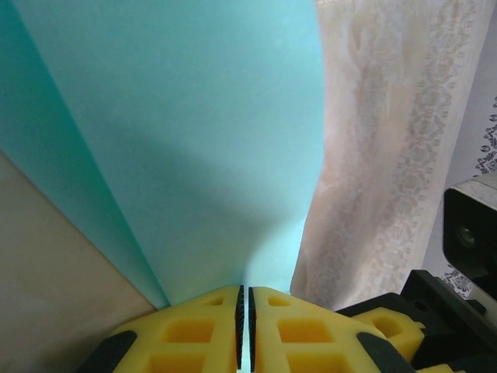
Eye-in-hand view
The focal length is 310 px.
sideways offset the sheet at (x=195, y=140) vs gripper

left: 12 mm

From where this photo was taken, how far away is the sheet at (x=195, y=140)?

71 mm

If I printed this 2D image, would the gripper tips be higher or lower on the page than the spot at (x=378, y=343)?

higher

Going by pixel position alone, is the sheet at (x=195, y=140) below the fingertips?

no

